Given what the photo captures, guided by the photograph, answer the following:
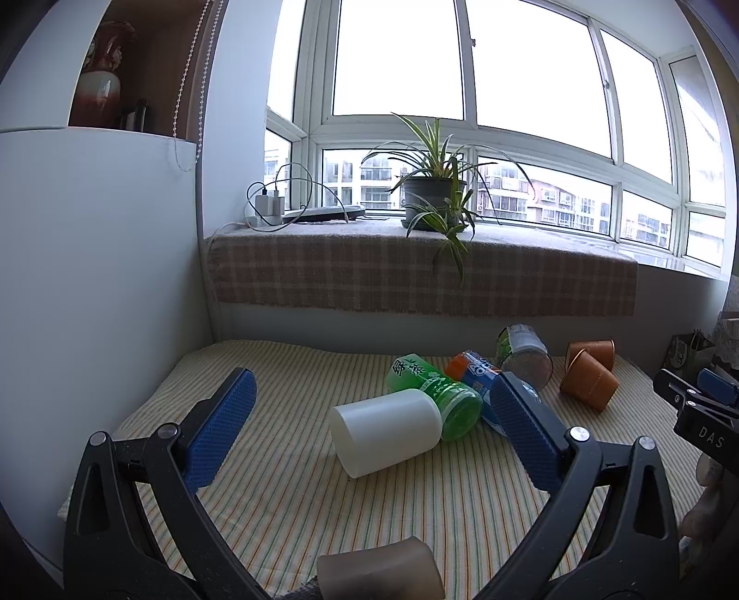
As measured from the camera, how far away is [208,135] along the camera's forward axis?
1.475 ft

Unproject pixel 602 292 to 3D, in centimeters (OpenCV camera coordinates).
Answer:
(48.6, 0.1, 45.1)

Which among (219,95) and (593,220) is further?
(593,220)

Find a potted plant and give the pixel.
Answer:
[430, 194]

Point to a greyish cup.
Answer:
(381,573)

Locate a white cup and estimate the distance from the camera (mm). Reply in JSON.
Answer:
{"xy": [386, 432], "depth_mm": 226}

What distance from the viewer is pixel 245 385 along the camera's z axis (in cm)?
9.6

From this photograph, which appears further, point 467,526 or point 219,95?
point 219,95

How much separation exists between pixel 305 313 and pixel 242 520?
0.383m

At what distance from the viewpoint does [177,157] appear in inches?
15.12

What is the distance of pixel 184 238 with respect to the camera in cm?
44.8

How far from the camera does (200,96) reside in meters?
0.387

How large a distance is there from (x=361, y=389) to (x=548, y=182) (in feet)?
4.338

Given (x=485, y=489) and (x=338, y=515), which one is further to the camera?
(x=485, y=489)

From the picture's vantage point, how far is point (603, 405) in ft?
0.898

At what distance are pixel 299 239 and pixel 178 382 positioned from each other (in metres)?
0.317

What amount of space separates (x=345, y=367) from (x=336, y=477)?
0.208 meters

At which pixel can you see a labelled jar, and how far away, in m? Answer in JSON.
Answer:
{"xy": [524, 353], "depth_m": 0.332}

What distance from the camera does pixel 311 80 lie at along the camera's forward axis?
993mm

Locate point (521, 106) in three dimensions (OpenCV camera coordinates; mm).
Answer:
(718, -886, 1006)

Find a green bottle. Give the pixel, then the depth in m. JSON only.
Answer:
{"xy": [437, 393], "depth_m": 0.284}

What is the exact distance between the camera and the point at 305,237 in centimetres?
48.1
